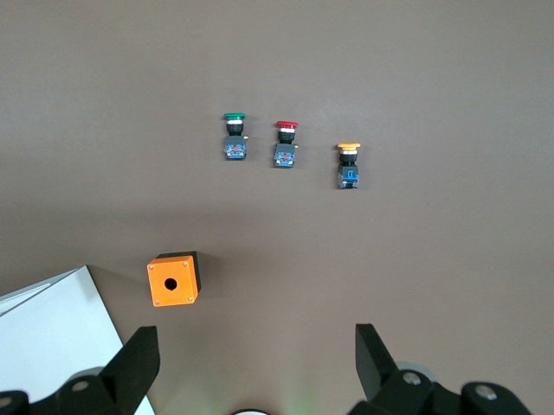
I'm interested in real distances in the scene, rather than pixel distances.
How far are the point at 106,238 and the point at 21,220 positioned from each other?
158mm

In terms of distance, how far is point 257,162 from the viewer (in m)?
0.605

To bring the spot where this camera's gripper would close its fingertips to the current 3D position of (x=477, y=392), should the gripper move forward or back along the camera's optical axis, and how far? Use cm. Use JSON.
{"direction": "back", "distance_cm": 6.8}

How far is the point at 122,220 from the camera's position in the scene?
2.026 feet

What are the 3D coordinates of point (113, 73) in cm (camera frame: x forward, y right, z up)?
(57.8, -28.7, 23.7)

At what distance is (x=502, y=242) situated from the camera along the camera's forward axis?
2.077 feet

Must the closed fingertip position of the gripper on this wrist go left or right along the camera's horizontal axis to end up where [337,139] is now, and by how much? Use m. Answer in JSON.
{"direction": "right", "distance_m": 0.115}

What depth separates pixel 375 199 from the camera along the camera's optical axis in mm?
618

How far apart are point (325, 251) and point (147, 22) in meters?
0.510

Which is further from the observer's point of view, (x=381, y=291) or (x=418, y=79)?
(x=381, y=291)

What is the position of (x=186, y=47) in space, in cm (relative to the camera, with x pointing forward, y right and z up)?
(57.2, -15.9, 27.7)

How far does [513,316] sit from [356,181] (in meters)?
0.431

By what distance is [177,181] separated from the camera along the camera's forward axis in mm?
609

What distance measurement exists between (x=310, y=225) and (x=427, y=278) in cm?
25.1

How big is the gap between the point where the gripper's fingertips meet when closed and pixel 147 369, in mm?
51

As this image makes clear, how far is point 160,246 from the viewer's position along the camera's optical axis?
626mm

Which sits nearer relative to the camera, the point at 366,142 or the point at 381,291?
the point at 366,142

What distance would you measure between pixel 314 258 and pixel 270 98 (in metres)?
0.305

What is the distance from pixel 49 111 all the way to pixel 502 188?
0.832 meters

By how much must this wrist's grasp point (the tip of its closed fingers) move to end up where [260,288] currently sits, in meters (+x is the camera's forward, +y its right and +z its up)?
(0.478, -0.025, -0.093)

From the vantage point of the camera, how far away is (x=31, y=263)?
626 millimetres

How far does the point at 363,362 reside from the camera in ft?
0.453

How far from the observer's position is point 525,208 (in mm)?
623

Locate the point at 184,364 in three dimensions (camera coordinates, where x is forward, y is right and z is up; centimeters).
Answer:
(66.4, -18.8, -31.1)
